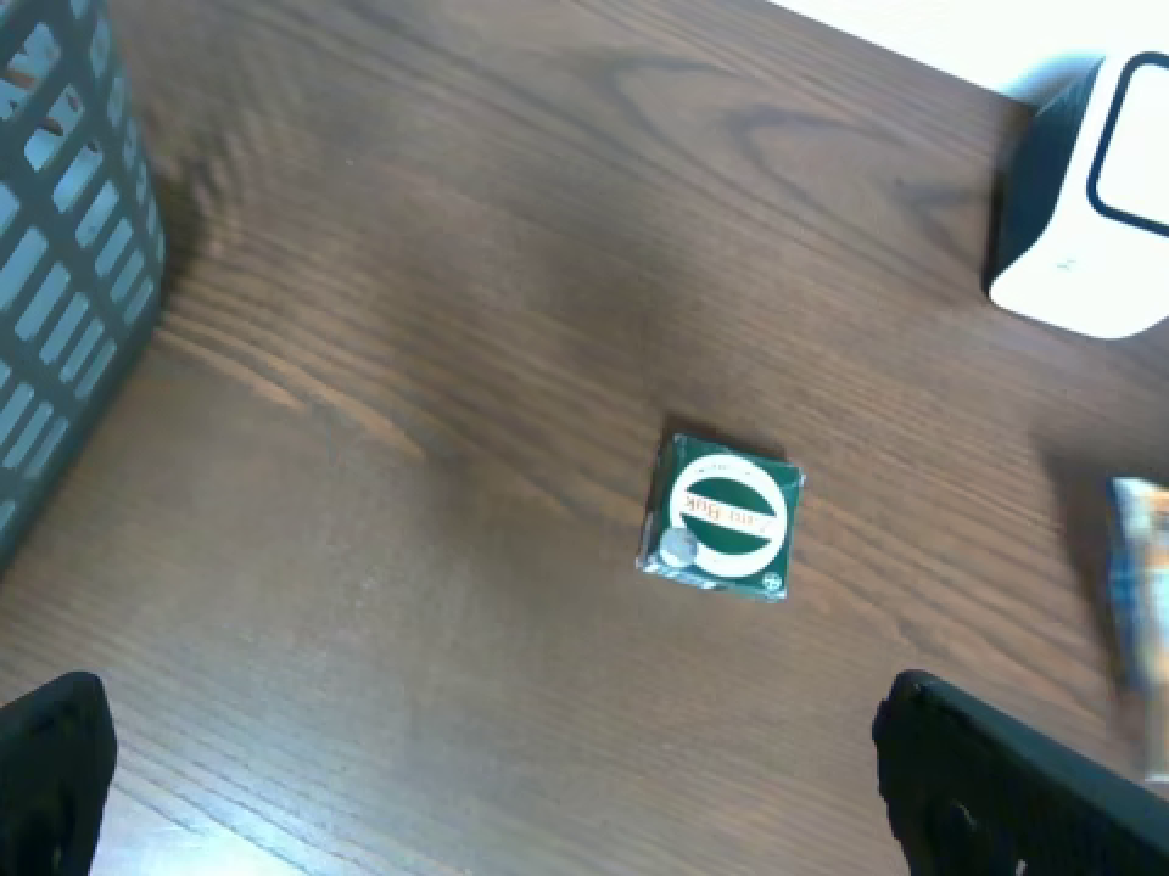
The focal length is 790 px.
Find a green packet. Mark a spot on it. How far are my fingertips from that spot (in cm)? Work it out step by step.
Where the fingertips would meet: at (481, 719), depth ≈ 9.5 cm
Green packet: at (722, 490), depth ≈ 35.9 cm
Ahead = object depth - fingertip depth = 35.9 - 9.5 = 26.4 cm
Right of the fingertips ≈ 10.7 cm
Down from the fingertips ≈ -1.1 cm
Distance = sqrt(ahead^2 + right^2 + down^2) = sqrt(26.4^2 + 10.7^2 + (-1.1)^2) = 28.5 cm
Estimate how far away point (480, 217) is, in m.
0.418
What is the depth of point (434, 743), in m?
0.341
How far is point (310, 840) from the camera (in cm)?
32.5
